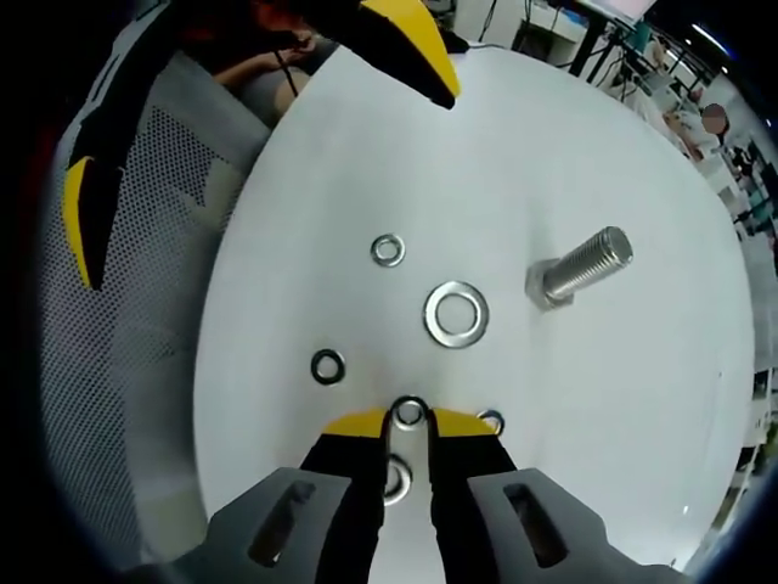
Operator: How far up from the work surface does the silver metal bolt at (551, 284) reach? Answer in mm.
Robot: 67
